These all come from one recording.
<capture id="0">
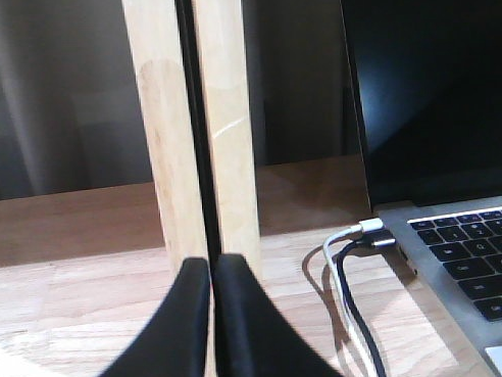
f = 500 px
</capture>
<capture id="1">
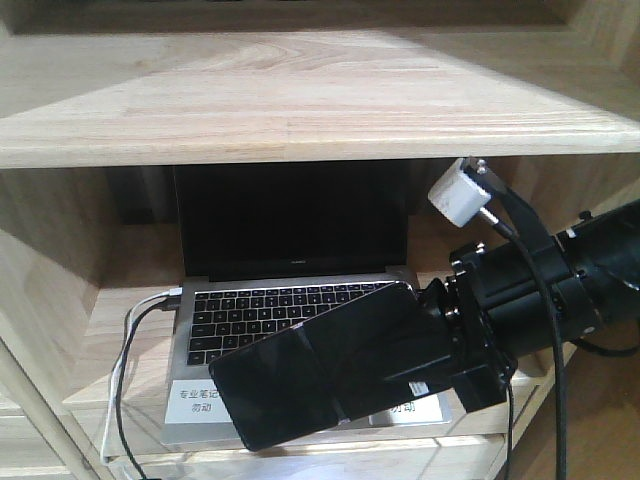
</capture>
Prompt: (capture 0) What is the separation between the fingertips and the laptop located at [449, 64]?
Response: My estimate: 38.0 cm.

